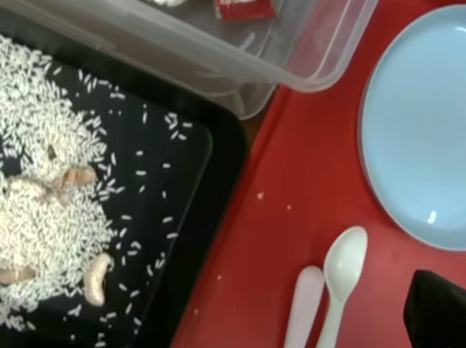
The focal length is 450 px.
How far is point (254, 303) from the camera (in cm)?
31.5
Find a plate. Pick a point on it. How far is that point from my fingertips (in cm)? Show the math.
Where the fingertips would meet: pixel (190, 294), depth: about 9.5 cm
Plate: pixel (462, 100), depth: about 35.4 cm
Forward = object depth - fingertip depth = 35.4 - 9.5 = 25.9 cm
Right of the fingertips: about 21.6 cm
Down from the fingertips: about -6.4 cm
Straight-line distance = sqrt(forward^2 + right^2 + down^2) = sqrt(25.9^2 + 21.6^2 + (-6.4)^2) = 34.3 cm
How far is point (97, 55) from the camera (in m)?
0.273
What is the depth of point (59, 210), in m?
0.278
